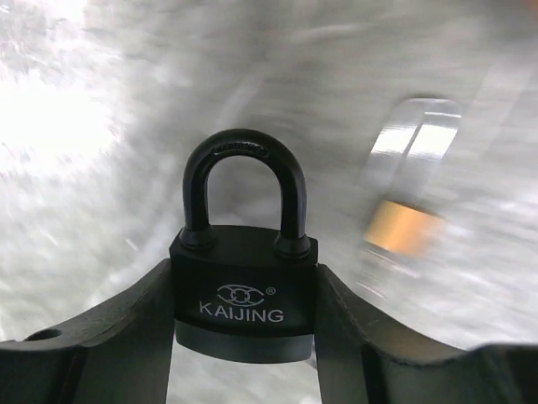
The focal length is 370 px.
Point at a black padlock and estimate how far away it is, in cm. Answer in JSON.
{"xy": [243, 280], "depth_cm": 12.5}
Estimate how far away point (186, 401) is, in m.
0.25
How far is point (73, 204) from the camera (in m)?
0.17
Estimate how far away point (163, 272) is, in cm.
12.5
